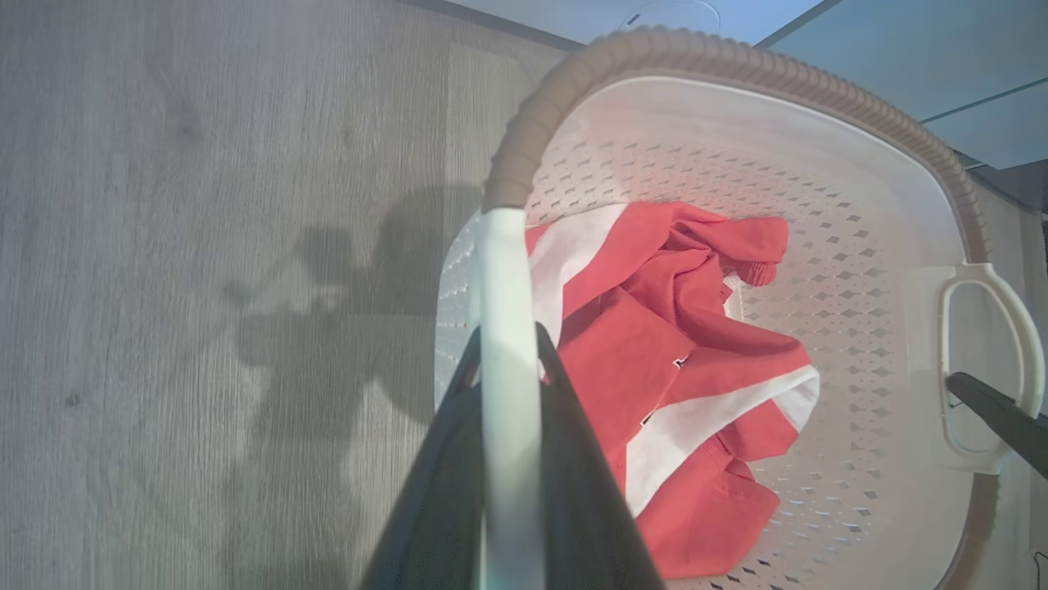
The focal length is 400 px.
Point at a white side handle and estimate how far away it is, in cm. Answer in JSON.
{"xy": [499, 262], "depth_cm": 8.2}
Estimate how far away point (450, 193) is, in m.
0.435
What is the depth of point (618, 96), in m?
0.121
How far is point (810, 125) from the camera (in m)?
0.154
